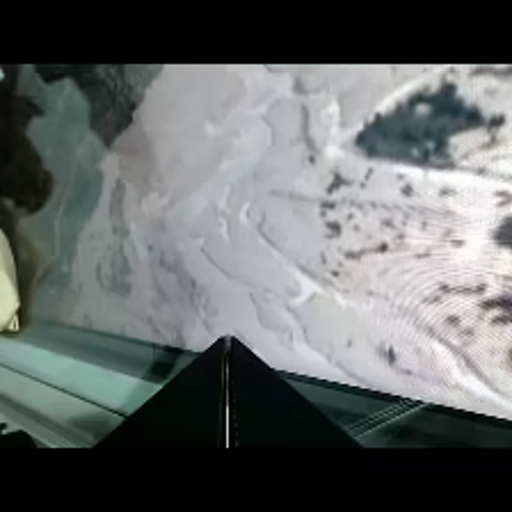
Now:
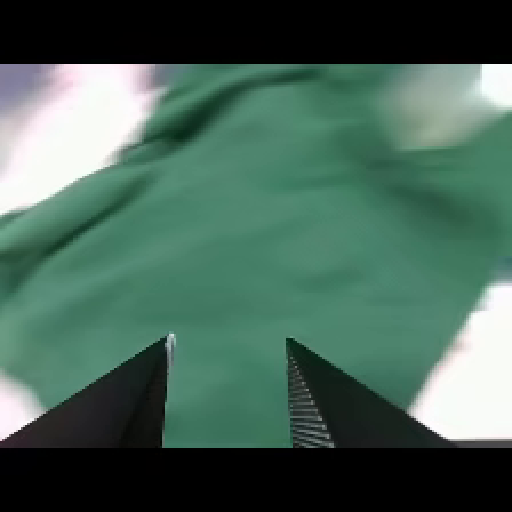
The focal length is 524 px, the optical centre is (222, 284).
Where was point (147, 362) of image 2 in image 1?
on the gripper
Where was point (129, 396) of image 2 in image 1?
on the gripper
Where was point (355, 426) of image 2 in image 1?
on the gripper
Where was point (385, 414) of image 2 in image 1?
on the gripper
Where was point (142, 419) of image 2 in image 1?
on the gripper
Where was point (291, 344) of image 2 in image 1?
on the gripper
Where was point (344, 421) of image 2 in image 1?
on the gripper
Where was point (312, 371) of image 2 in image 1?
on the gripper
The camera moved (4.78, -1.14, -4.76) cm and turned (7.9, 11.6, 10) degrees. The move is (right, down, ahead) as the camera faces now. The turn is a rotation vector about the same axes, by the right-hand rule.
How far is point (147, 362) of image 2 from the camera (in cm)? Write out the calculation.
In image 1: it moves with the camera, so can't triangulate
Depth ≈ 14.3 cm
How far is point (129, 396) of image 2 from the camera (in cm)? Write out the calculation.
In image 1: it moves with the camera, so can't triangulate
Depth ≈ 12.2 cm
